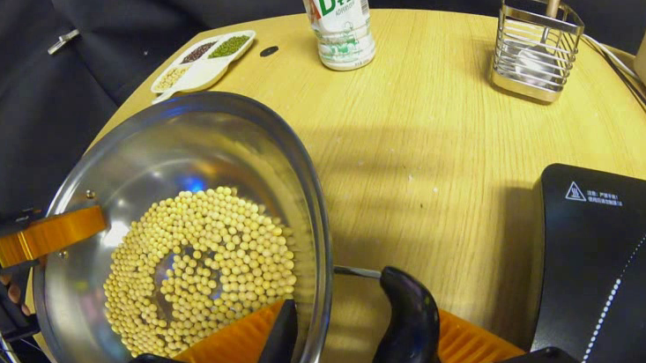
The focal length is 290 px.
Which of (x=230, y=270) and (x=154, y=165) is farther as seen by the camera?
(x=154, y=165)

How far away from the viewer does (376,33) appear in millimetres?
355

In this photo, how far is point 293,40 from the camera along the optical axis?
0.40m

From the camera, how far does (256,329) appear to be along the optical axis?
0.11m

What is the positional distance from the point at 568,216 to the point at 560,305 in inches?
2.17

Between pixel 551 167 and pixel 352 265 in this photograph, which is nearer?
pixel 551 167

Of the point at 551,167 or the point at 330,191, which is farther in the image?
the point at 330,191

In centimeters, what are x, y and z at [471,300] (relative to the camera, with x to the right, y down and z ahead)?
(9.1, 8.4, 14.5)

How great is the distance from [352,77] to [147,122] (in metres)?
0.22

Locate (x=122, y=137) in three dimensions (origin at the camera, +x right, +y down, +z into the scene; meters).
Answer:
(-0.176, -0.043, 0.202)

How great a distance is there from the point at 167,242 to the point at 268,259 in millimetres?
98

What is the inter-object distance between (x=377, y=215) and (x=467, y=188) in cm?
7.1

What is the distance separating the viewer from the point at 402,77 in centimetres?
28.1

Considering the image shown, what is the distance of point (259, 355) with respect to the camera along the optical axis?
8.6 centimetres

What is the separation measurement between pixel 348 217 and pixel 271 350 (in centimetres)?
12.8

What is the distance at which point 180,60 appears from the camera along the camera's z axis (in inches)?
17.53

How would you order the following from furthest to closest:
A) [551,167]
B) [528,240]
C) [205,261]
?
1. [205,261]
2. [528,240]
3. [551,167]

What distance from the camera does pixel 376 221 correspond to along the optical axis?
195mm

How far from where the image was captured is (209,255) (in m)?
0.20

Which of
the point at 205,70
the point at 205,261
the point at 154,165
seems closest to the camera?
the point at 205,261

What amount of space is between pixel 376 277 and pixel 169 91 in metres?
0.41

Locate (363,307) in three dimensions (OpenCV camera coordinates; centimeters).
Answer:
(2.5, 9.2, 16.5)

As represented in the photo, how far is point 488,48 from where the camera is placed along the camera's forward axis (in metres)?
0.28
